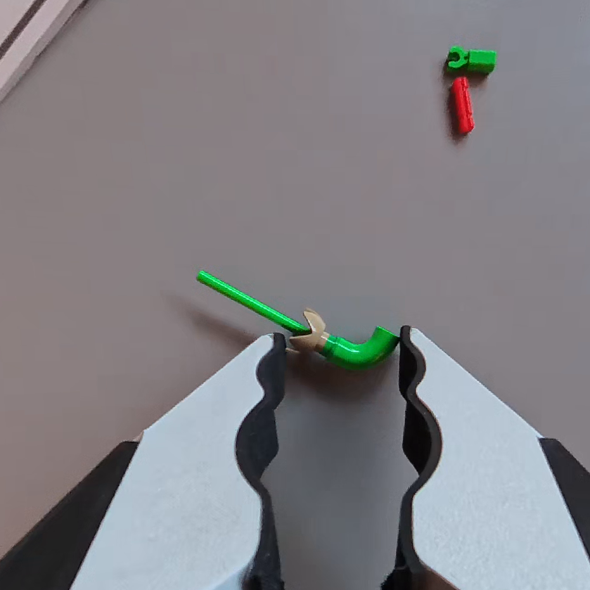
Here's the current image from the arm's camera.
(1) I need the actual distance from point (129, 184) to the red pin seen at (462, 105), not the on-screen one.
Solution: It comes to 10.2 centimetres.
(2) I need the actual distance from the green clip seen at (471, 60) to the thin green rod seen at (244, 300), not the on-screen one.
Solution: It comes to 9.8 centimetres.
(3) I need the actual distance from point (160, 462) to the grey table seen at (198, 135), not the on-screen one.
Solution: It comes to 10.9 centimetres.
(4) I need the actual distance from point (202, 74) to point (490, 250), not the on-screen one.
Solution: It comes to 10.2 centimetres.
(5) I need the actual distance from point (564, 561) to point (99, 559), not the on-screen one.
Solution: It comes to 6.6 centimetres.
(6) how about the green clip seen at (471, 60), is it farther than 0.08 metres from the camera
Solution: yes
